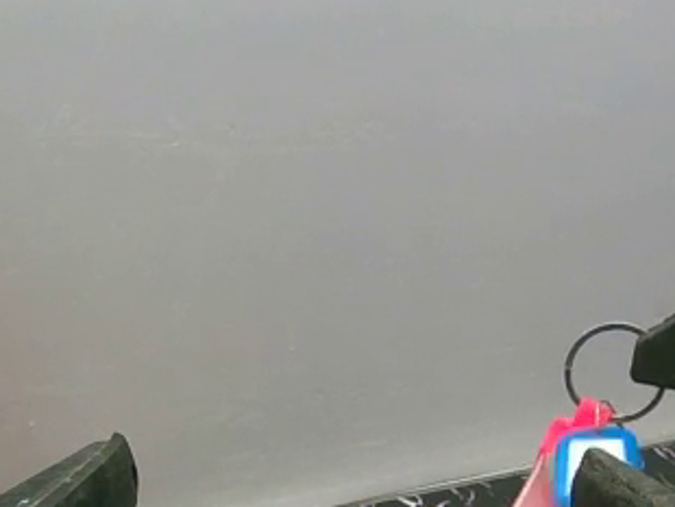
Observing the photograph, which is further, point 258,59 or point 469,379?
point 469,379

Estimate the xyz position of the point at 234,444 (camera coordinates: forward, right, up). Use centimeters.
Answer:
(64.9, -8.0, -14.8)

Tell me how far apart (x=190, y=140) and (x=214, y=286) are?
0.104 meters

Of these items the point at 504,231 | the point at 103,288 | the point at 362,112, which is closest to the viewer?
the point at 103,288

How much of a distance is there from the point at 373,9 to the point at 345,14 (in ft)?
0.070

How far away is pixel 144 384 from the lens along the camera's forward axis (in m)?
0.615

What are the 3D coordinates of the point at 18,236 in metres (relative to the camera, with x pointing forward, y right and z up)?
(0.563, -0.207, 0.010)

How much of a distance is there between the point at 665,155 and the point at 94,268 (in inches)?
18.94

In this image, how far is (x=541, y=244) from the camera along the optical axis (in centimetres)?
71.7

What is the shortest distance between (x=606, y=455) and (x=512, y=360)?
0.614m

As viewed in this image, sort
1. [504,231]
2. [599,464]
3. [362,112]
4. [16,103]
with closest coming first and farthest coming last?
[599,464] < [16,103] < [362,112] < [504,231]

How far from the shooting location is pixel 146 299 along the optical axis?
1.977 feet

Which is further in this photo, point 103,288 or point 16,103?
point 103,288

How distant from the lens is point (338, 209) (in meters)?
0.643

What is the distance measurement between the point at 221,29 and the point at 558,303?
14.28 inches

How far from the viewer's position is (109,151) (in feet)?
1.883

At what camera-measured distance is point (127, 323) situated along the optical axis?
0.601 m

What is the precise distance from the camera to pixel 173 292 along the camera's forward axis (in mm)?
609

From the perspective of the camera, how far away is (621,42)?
0.698 m

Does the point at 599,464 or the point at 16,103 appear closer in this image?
the point at 599,464

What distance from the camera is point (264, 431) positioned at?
65.7cm

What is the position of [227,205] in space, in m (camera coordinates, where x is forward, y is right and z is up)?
(0.611, -0.077, 0.032)

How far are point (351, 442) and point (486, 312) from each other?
0.156 m
